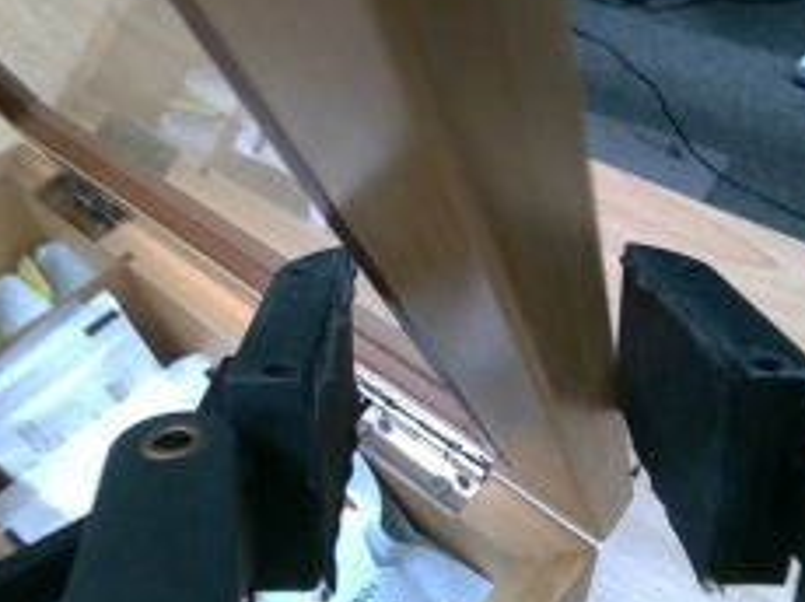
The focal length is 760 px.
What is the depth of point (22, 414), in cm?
19.9
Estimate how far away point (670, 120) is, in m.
1.42
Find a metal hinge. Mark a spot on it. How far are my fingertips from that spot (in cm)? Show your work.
Where the fingertips would meet: pixel (482, 310), depth ≈ 11.2 cm
Metal hinge: pixel (404, 435), depth ≈ 17.0 cm
Forward = object depth − fingertip depth = 17.0 − 11.2 = 5.8 cm
Right of the fingertips ≈ -1.3 cm
Down from the fingertips ≈ 3.2 cm
Straight-line distance = √(forward² + right² + down²) = √(5.8² + (-1.3)² + 3.2²) = 6.8 cm
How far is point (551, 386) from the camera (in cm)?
8.4
